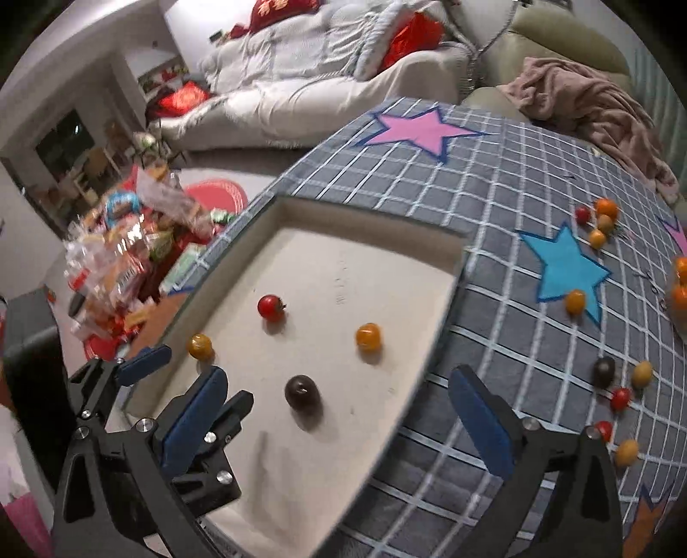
| camera-to-point x=260, y=286 distance (cm) | 25.2 |
| nearest pick (the cream tray @ x=301, y=463, point x=425, y=191) | cream tray @ x=301, y=463 |
| the dark tomato @ x=303, y=394 depth from viewpoint (cm) | 16.4 |
| dist the red tomato @ x=270, y=308 to the cream tray @ x=301, y=463 (cm) | 12.5 |
| farther one between the red tomato @ x=270, y=308 and point x=513, y=192 | point x=513, y=192 |
| the blue star @ x=563, y=266 to the dark tomato @ x=303, y=394 straight line (cm) | 26.9 |
